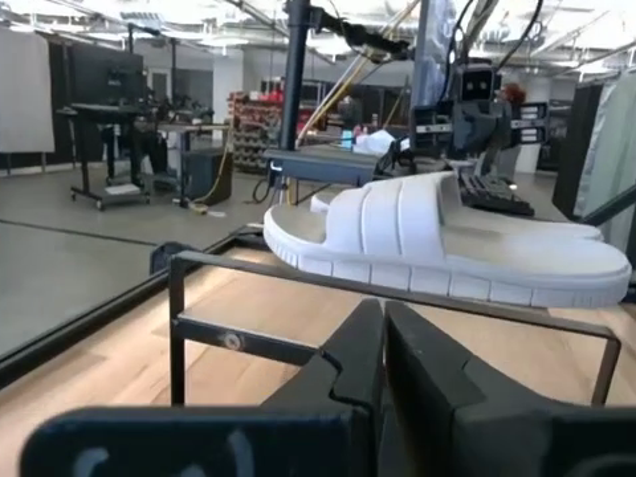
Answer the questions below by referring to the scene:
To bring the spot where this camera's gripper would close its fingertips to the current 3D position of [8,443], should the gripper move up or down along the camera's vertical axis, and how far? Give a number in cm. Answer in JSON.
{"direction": "down", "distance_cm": 12.6}

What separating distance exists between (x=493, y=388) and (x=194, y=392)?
0.348 metres

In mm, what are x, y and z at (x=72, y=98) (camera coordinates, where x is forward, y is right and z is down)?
(3987, -2208, -1259)

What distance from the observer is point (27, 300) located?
7.554ft

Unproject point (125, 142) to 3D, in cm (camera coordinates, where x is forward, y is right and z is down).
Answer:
(424.1, -184.9, -92.4)

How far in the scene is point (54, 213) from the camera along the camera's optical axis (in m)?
3.637

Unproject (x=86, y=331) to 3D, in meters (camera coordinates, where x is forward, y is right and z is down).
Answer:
(0.451, -0.237, 0.096)

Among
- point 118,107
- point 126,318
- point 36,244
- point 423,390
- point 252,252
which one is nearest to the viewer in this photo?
point 423,390

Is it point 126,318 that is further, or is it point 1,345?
point 1,345

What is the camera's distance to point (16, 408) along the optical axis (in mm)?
348

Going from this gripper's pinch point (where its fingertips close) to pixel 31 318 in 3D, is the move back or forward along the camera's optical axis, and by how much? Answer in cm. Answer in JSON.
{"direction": "forward", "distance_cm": 203.5}

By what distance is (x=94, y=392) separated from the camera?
0.364m

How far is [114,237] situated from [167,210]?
72.8cm

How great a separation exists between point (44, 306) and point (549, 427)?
104.37 inches

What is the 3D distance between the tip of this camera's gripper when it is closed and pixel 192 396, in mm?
299

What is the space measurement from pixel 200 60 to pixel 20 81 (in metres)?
1.557

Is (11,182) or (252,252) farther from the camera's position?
(11,182)

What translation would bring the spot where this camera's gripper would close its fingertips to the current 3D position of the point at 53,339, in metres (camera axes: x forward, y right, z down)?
(0.316, -0.271, 0.077)

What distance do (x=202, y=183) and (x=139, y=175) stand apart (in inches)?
26.72

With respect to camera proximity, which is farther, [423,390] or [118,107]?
[118,107]

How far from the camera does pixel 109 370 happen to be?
39.1 centimetres

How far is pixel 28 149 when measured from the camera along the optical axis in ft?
13.436

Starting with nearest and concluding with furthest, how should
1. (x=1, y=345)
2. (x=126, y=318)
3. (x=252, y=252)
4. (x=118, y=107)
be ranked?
(x=126, y=318) → (x=252, y=252) → (x=1, y=345) → (x=118, y=107)

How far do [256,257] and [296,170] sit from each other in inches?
21.39

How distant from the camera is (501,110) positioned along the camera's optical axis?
523 millimetres

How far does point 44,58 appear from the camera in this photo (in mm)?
3987

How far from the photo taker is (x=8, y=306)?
223.9cm
